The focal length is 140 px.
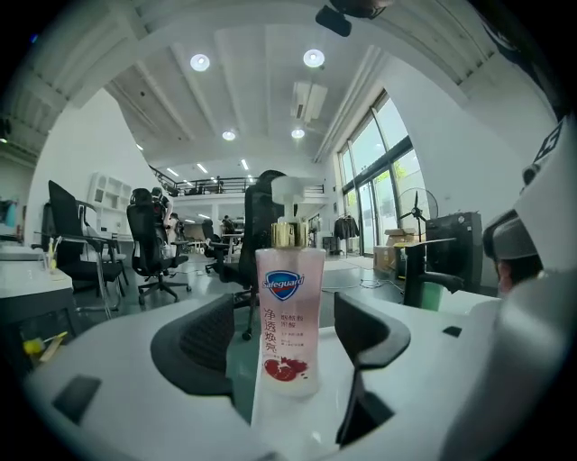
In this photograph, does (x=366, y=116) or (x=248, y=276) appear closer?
(x=248, y=276)

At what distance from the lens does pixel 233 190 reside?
20.488 feet

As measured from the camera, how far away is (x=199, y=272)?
2.62 m

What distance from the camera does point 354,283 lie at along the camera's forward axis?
6.247ft

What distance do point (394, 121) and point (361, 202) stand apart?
2.72m

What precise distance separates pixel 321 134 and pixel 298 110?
1.68 m

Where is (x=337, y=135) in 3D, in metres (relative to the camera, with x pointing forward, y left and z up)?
(4.640, -2.019, 3.726)

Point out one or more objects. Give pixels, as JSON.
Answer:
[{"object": "bottle", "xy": [289, 314]}]

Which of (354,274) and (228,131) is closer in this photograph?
(354,274)

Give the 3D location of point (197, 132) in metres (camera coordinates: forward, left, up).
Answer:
(4.539, 3.803, 4.137)

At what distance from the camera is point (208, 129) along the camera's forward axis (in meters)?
4.54

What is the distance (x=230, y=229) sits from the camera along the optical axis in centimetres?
525.3

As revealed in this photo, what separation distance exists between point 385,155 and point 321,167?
3949 mm

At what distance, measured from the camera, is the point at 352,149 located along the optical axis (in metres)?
4.56

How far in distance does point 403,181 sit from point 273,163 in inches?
216.93

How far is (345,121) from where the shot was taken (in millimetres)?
3939

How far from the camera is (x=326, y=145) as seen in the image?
5.27m

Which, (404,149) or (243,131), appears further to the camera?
(243,131)
